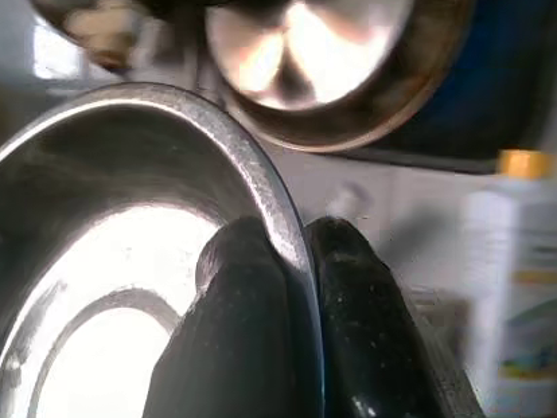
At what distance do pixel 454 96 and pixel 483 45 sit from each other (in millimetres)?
49

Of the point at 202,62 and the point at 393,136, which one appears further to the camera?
the point at 202,62

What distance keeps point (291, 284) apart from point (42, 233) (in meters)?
0.121

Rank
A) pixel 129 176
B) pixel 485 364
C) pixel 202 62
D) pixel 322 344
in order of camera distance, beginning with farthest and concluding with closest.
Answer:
1. pixel 202 62
2. pixel 485 364
3. pixel 129 176
4. pixel 322 344

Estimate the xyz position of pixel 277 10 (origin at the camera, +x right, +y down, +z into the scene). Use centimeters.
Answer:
(-0.1, -18.8, 51.3)

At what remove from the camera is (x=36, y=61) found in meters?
0.686

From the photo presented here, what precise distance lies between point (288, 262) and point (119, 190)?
0.096 m

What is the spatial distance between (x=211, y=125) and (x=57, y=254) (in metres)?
0.093

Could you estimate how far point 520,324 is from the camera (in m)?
0.456

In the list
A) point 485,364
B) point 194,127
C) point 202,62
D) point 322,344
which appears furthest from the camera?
point 202,62

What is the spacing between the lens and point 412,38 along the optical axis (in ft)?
1.543

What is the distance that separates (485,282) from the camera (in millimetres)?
470

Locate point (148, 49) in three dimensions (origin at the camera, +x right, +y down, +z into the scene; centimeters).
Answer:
(-10.2, -12.5, 41.7)

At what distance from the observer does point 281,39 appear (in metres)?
0.517

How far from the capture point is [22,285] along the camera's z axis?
0.570ft

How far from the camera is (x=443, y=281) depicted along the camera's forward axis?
22.24 inches

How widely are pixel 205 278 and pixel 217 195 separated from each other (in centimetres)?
5.9

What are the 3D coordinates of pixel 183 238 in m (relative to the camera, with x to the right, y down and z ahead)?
(-0.027, 0.008, 0.152)

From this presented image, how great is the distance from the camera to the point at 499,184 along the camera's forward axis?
0.476m

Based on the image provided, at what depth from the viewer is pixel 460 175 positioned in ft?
1.818

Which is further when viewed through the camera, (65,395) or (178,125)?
(65,395)

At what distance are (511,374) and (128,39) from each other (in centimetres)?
41.6

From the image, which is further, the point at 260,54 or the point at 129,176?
the point at 260,54
